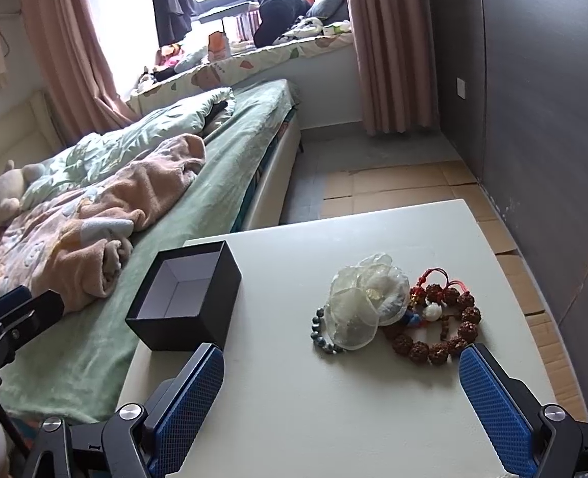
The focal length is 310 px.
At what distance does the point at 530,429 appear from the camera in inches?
1.95

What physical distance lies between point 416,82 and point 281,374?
164.3cm

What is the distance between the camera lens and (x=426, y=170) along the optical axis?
132.2 centimetres

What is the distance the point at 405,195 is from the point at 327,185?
1.206 feet

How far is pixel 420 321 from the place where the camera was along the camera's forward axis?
27.0 centimetres

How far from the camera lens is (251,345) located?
0.31 metres

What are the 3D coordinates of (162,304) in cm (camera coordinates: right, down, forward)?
(-17.0, 8.0, 37.2)

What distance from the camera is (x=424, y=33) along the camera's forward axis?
1257 mm

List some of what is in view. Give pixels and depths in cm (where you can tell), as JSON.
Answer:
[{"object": "brown bead bracelet", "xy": [436, 328]}, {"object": "grey bead bracelet", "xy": [318, 334]}, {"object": "white fabric flower", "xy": [367, 300], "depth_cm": 26.7}]

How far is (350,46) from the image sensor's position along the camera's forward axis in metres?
1.47

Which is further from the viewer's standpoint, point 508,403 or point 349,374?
point 349,374

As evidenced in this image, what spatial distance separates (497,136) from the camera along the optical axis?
0.88 metres

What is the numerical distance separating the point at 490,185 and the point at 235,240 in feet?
3.34

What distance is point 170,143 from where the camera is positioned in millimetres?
785

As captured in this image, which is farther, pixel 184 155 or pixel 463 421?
pixel 184 155

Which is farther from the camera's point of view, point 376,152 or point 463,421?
point 376,152

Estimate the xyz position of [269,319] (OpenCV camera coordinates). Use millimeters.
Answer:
(-28, 85, 331)

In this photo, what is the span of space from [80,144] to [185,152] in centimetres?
90.6
